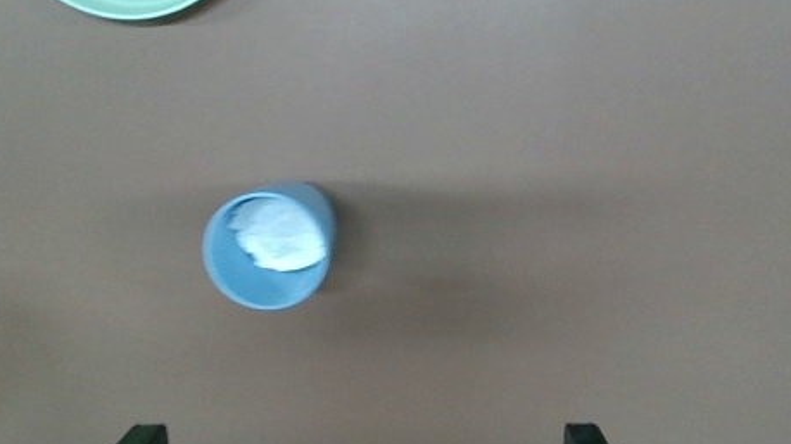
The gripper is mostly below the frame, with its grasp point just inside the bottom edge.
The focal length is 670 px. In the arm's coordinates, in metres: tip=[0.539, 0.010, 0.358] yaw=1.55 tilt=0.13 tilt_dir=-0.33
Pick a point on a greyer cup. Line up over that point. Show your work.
Greyer cup: pixel (268, 247)
Going straight down, the gripper lands at: (416, 165)
Gap right in the picture: about -0.107 m
Gap up in the picture: about -0.051 m
Picture right, in the arm's axes = (cos(yaw), sin(yaw)) = (cos(1.55), sin(1.55)) = (0.021, 1.000)
Picture up, in the arm's axes = (-sin(yaw), cos(yaw)) = (-1.000, 0.021)
Move = gap right * picture right + gap up * picture up = -0.107 * (0.021, 1.000) + (-0.051) * (-1.000, 0.021) = (0.049, -0.108) m
Target = tip + move = (0.539, 0.010) + (0.049, -0.108) = (0.588, -0.098) m
Distance to move = sqrt(0.049^2 + (-0.108)^2) = 0.119 m
Already lined up (within 0.02 m)? 0.119 >= 0.02, so no
